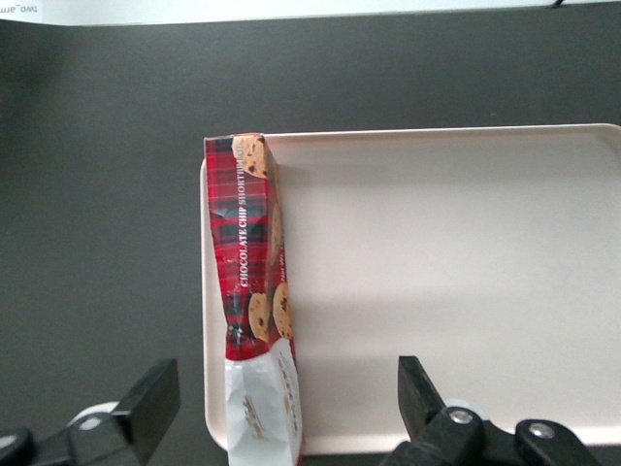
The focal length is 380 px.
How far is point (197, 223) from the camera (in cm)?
33.3
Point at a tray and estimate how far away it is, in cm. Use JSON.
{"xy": [460, 249], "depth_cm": 32.2}
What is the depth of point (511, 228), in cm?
32.2
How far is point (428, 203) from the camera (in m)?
0.326
